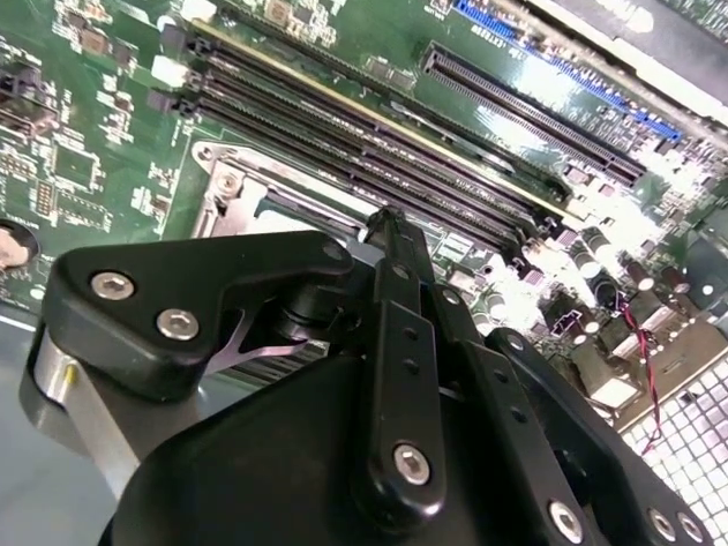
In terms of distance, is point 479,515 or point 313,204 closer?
point 479,515

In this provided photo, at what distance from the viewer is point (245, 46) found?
12.3 centimetres

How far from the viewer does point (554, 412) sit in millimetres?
106

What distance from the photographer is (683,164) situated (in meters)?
0.17

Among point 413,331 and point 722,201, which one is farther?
point 722,201

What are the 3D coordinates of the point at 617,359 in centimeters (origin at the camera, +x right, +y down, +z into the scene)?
(11.7, 4.0, 20.9)

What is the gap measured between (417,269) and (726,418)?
13.7 centimetres

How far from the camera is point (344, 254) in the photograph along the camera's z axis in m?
0.12

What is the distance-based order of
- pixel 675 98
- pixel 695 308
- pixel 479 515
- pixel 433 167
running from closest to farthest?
pixel 479 515 → pixel 675 98 → pixel 433 167 → pixel 695 308

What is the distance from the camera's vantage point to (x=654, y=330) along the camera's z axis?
7.84 inches

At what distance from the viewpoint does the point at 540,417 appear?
0.11 meters

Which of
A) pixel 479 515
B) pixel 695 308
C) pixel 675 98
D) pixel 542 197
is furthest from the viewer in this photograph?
pixel 695 308

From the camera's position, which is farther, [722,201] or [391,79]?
[722,201]

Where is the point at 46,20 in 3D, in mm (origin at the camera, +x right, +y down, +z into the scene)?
(-106, -85, 151)

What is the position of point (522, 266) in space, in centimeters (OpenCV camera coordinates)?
(6.4, -0.3, 18.4)

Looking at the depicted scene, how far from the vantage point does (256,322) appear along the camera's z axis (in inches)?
4.34

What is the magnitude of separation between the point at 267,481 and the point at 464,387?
0.05 meters

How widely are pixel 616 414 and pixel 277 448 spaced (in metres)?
0.20

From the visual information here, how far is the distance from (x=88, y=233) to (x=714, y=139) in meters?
0.22

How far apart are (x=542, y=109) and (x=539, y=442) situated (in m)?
0.12

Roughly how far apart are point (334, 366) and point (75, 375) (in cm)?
4.3

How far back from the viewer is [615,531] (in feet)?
0.27

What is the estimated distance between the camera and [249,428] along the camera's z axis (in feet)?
0.22
